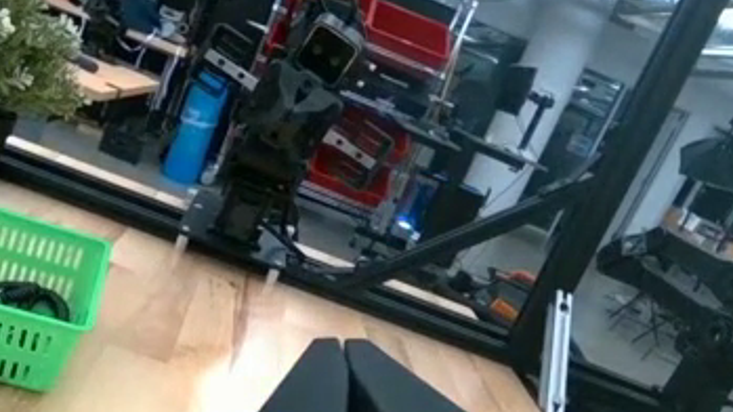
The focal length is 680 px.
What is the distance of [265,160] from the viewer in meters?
0.736

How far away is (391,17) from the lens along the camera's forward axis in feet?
16.904

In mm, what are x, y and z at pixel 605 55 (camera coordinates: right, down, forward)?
(1650, -1038, 5071)

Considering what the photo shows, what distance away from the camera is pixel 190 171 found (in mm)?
4497

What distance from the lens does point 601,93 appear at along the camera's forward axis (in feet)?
16.046

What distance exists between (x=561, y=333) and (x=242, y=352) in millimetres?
394

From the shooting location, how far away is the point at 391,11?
16.915 feet

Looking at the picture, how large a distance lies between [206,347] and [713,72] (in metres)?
5.372

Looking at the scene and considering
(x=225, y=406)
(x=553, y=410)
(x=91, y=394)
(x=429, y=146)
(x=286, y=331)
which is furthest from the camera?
(x=429, y=146)

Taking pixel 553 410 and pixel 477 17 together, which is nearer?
pixel 553 410

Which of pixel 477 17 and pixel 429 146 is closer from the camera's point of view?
pixel 429 146

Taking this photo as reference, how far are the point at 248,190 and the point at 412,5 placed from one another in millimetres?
4702

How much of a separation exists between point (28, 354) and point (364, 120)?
4662 millimetres

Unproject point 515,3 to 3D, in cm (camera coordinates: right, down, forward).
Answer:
(103.1, -142.4, 508.4)

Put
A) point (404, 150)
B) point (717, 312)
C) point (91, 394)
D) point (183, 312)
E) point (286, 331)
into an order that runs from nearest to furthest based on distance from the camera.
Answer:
point (91, 394)
point (183, 312)
point (286, 331)
point (717, 312)
point (404, 150)

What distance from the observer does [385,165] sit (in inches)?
196.43

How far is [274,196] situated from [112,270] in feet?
0.698

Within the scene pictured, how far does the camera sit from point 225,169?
75.3 cm

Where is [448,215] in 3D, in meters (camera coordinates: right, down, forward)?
(0.523, 0.070, 4.592)

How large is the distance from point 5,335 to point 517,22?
16.677 feet

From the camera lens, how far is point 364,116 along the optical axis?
4974 millimetres

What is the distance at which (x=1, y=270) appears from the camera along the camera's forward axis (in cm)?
48.5

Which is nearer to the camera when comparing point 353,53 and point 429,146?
point 353,53
